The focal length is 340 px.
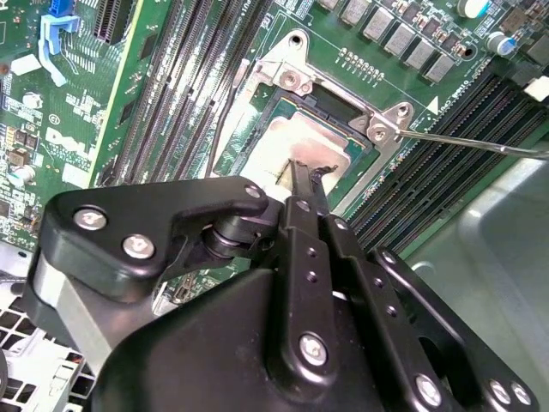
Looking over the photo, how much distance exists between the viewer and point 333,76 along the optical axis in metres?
0.14

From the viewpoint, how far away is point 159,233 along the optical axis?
0.250 feet

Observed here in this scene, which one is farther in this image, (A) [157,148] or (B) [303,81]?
(A) [157,148]

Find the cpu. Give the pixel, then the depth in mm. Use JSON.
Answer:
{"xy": [283, 142], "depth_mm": 154}

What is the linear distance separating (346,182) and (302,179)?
0.125ft

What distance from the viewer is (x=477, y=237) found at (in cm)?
16.8

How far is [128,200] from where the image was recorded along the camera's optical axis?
0.268 feet

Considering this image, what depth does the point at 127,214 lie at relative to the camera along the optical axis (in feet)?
0.25

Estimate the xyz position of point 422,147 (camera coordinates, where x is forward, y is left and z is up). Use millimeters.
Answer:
(157, -69, 26)

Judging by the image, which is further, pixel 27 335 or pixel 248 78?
pixel 27 335

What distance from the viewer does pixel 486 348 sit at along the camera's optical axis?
0.302ft

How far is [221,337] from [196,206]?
0.04m

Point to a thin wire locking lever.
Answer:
(463, 142)

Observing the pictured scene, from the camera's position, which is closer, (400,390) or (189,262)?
(400,390)

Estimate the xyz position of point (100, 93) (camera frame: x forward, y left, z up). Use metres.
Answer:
(0.153, 0.079, 0.050)

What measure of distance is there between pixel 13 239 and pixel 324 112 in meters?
0.20

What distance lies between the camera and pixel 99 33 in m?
0.13

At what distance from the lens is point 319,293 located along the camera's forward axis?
7.8 centimetres

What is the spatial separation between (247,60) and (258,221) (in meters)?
0.07
